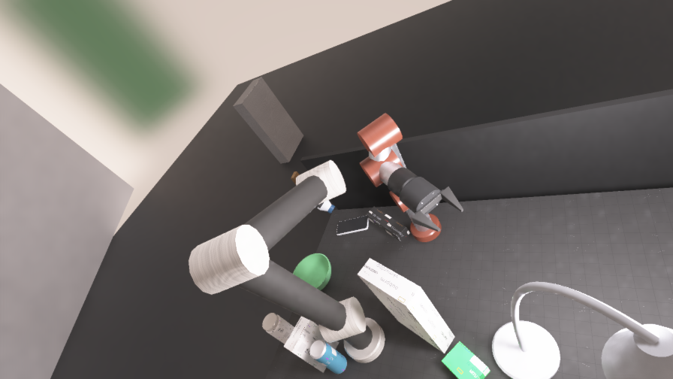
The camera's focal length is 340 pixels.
**Depth order question: does the jar at 277,327 come after the box at 387,224 going away from the camera? Answer yes or no.**
no

**Estimate depth: point 258,308. No need to be exact.**
I'd say 247 cm.

**depth of point 345,359
No need to be exact.**
103 cm.

**Is the bowl at 315,270 nearer than 90 cm to the camera or not? Answer yes or no.**
no

**what depth is point 637,318 at
No need to be exact.**
It's roughly 77 cm from the lens.

**Is it more than 300 cm from the camera to point 537,222? Answer yes or no.**
no

